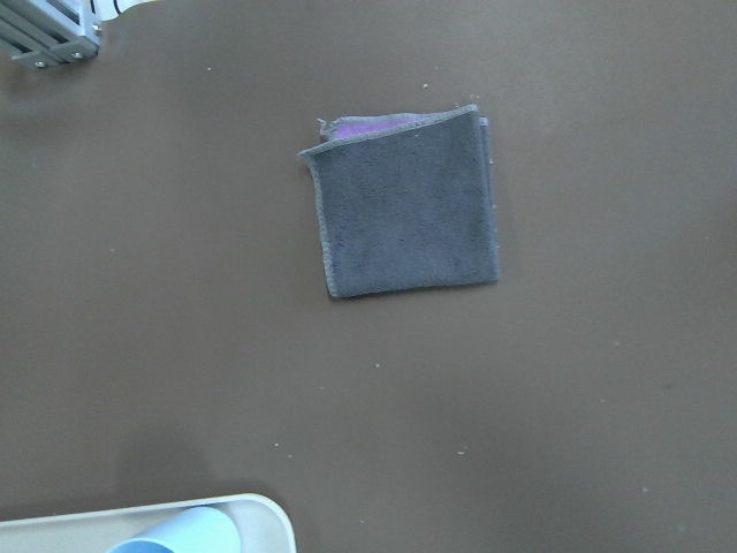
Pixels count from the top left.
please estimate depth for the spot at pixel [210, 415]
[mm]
approx. 405 mm
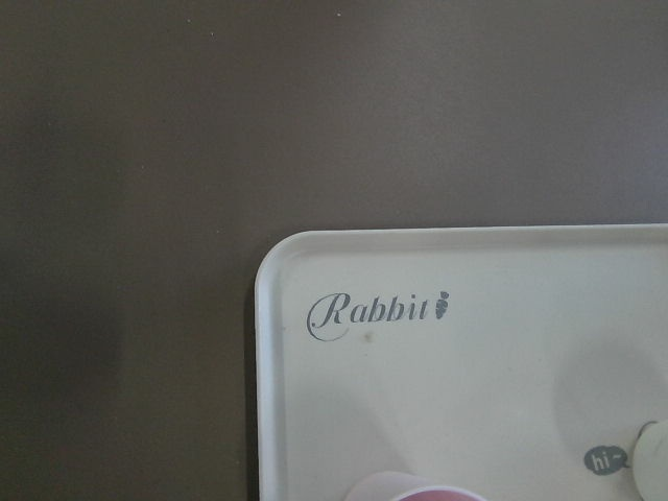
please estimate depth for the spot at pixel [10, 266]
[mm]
approx. 268 mm
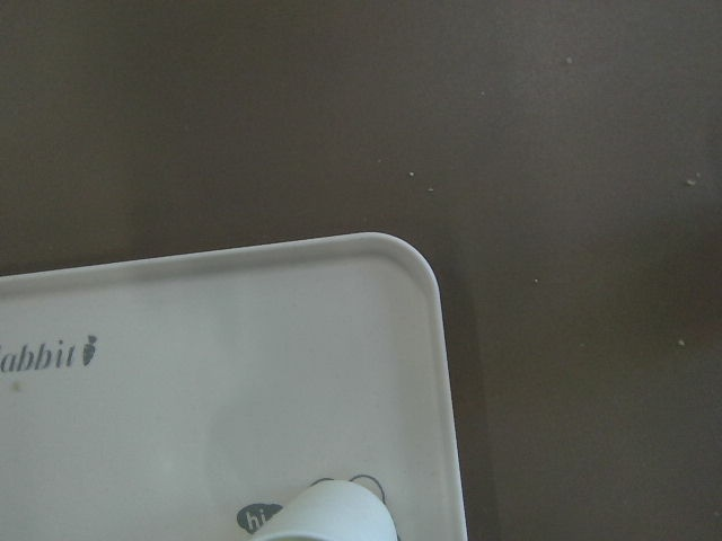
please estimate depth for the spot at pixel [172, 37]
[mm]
approx. 293 mm
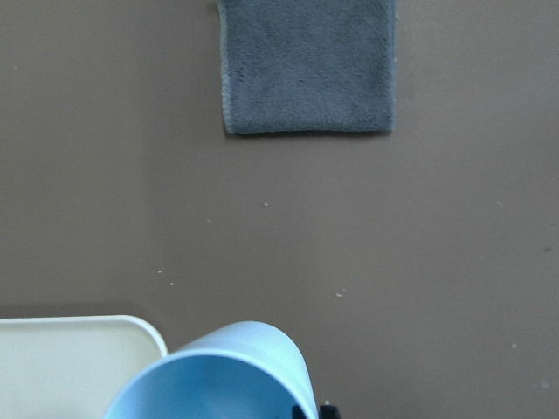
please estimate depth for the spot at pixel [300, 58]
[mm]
approx. 291 mm
